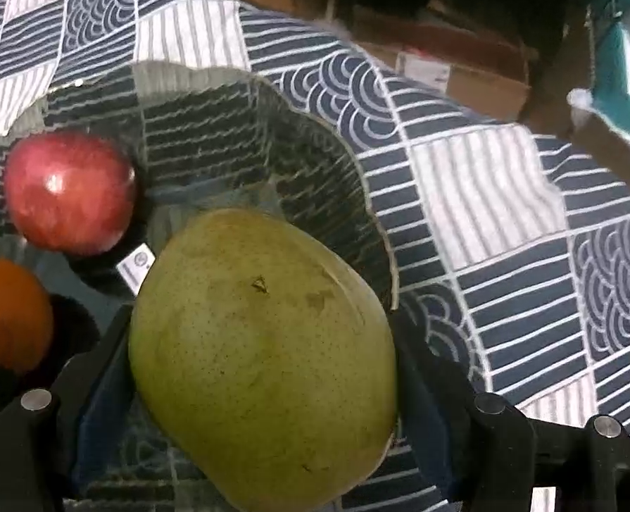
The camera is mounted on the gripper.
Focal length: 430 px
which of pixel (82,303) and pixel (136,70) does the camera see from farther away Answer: pixel (136,70)
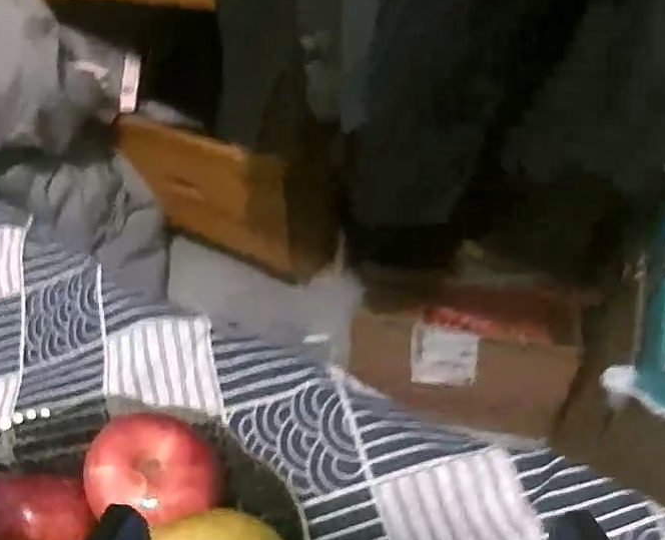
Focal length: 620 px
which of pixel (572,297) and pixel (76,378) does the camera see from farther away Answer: pixel (572,297)
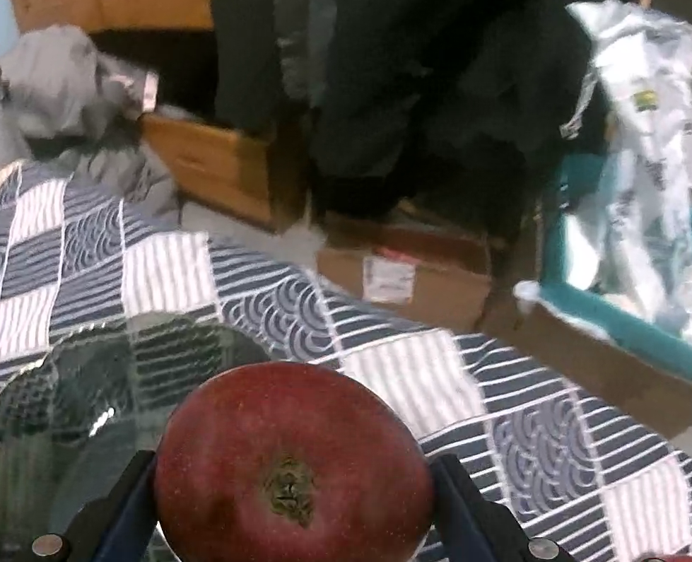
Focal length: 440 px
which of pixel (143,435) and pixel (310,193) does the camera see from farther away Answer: pixel (310,193)
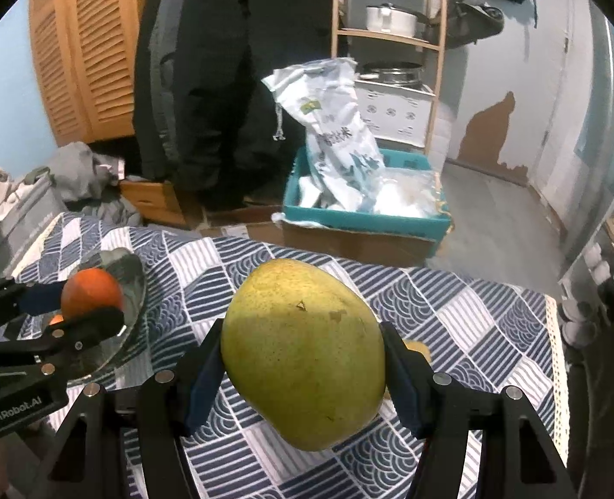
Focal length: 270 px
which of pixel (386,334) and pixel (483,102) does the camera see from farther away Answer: pixel (483,102)
